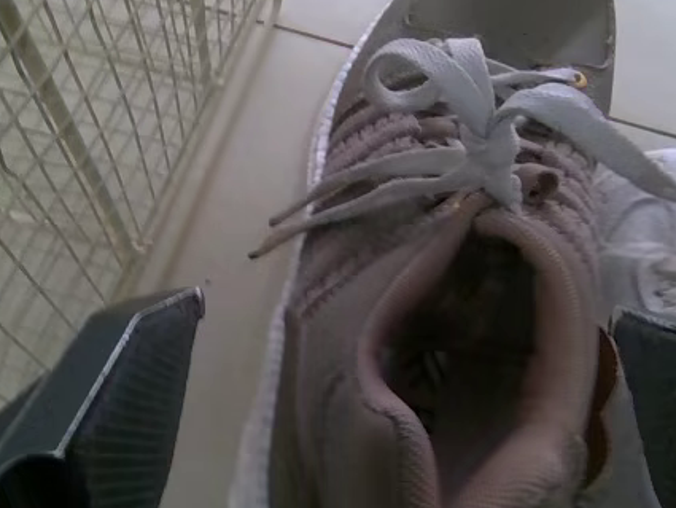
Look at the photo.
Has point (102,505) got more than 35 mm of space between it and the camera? yes
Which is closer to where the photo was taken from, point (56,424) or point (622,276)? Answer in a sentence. Point (56,424) is in front.
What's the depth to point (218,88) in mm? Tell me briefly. Around 263 mm.
